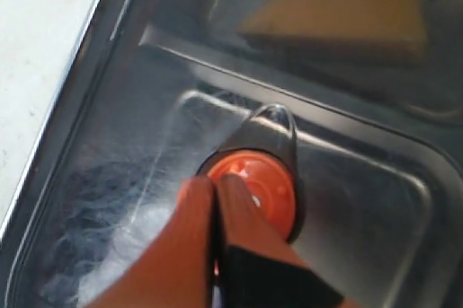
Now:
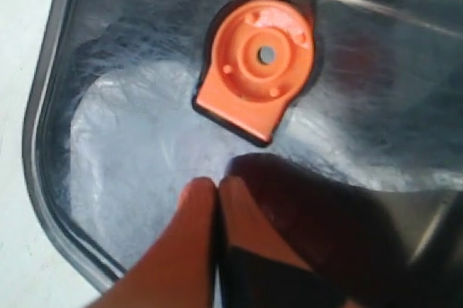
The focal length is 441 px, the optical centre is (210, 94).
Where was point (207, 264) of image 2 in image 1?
on the gripper
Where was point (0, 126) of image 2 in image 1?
out of view
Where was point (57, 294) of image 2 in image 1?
out of view
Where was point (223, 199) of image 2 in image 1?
on the gripper
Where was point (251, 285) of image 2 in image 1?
on the gripper
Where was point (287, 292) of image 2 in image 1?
on the gripper
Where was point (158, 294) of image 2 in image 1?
on the gripper
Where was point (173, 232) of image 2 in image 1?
on the gripper
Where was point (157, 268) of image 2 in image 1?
on the gripper
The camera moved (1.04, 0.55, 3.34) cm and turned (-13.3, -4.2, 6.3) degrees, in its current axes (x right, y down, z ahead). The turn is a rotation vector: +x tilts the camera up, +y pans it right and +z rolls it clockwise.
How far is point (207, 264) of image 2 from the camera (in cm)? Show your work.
Same point in image 1: it moves with the camera, so can't triangulate
Depth ≈ 7.9 cm
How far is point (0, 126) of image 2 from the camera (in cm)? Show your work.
Same point in image 1: out of view, so can't triangulate
Depth ≈ 23.0 cm
